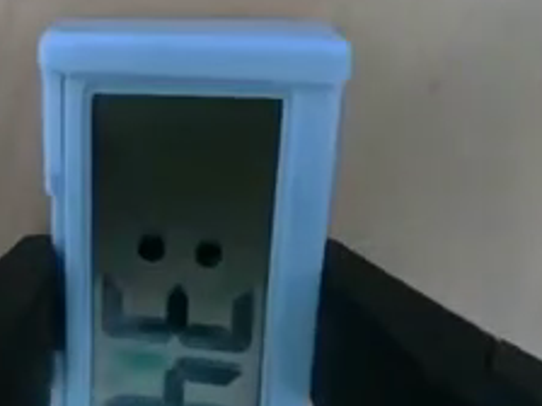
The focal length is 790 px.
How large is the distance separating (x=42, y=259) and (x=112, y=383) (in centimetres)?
1.9

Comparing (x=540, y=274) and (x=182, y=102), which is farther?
(x=540, y=274)

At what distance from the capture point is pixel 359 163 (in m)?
0.113

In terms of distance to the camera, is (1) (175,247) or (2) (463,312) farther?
(2) (463,312)

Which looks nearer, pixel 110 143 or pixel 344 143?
pixel 110 143

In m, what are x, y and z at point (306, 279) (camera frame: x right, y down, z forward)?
(0.004, 0.009, 0.097)

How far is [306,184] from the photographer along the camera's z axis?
9.3 centimetres

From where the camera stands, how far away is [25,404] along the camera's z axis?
0.247ft

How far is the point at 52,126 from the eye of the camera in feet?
0.288

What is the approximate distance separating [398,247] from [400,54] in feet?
0.091

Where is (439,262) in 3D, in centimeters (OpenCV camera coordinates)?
(2.3, 0.8, 12.0)

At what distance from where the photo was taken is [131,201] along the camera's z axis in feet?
0.304

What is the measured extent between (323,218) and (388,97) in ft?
0.082

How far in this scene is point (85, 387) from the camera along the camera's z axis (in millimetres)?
98

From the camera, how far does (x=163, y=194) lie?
9.3cm

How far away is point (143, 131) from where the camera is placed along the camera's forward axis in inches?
3.51

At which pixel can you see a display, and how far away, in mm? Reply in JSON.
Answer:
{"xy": [194, 296], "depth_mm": 98}

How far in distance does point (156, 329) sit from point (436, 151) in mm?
46
